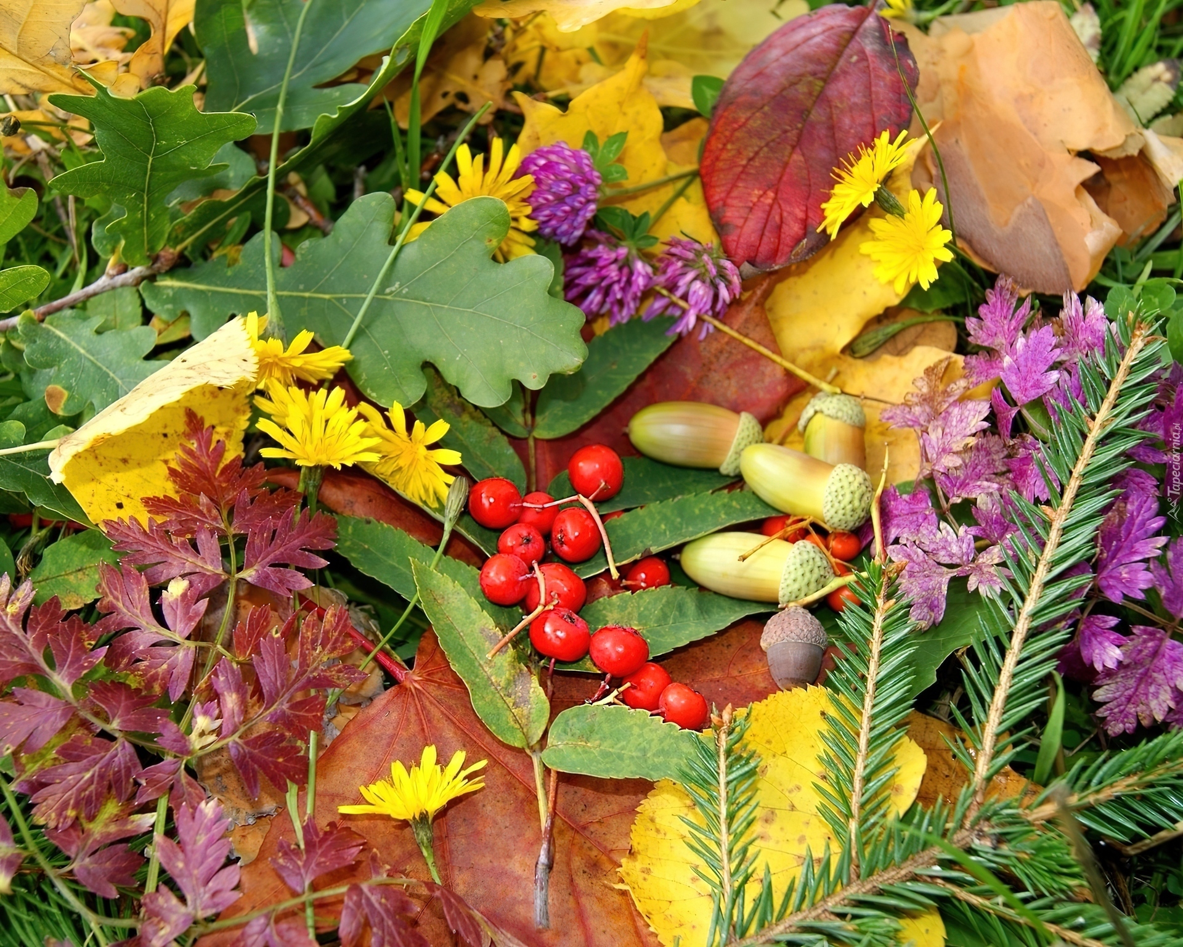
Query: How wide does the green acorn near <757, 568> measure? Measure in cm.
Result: 1.4 centimeters
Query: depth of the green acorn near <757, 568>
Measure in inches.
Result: 12.3 inches
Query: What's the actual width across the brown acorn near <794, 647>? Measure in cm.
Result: 1.3 centimeters
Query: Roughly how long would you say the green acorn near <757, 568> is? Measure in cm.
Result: 3.3 centimeters
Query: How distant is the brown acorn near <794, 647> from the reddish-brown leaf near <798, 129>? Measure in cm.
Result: 11.5 centimeters
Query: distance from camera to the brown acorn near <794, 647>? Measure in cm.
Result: 30.0 centimeters
